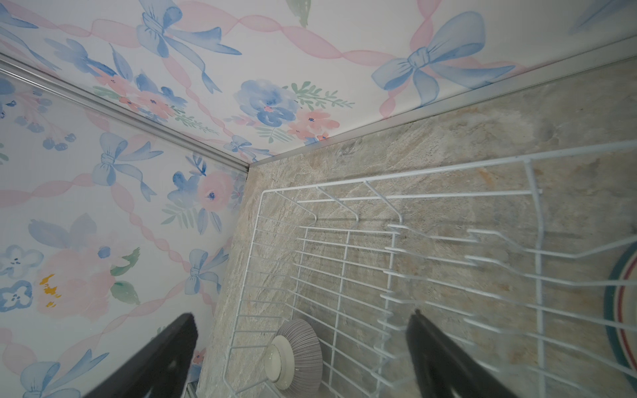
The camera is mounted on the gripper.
In camera coordinates, pixel (x=169, y=179) has a depth of 73.3 centimetres.
The photo places pixel (x=323, y=73) at a depth of 37.6 centimetres.
The camera is separated from pixel (x=348, y=177) by 45.3 centimetres.
Pixel (x=177, y=304) has a depth from the camera of 73.4 centimetres.
From the viewpoint of this photo, pixel (x=337, y=22) is 29.1 centimetres away.
From the lens, pixel (x=157, y=106) is about 60.5 centimetres away.
From where the picture was taken, pixel (x=334, y=90) is about 40.6 centimetres away.
